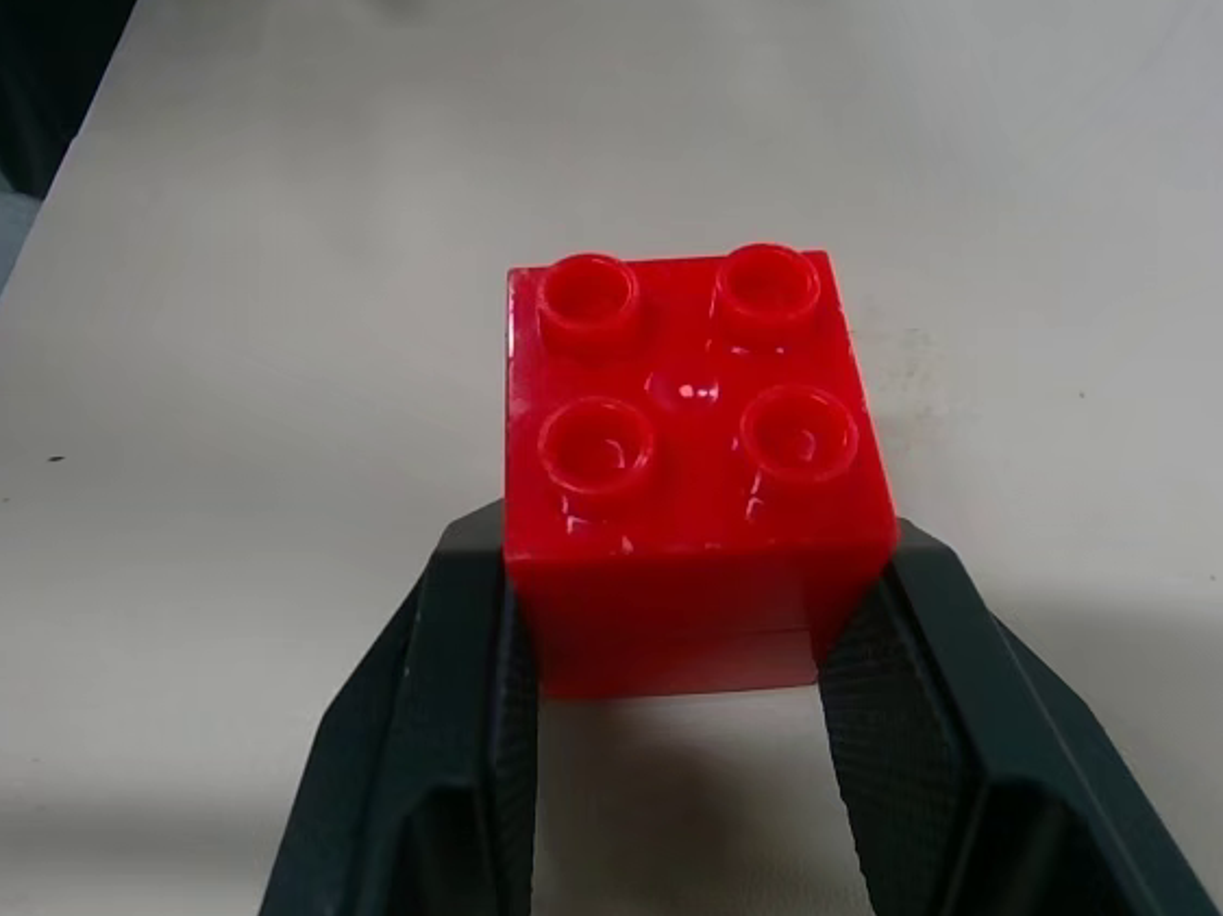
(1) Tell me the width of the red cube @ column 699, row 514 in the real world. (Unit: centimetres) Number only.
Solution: 3.2
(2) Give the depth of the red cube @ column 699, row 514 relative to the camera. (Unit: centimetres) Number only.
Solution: 7.0
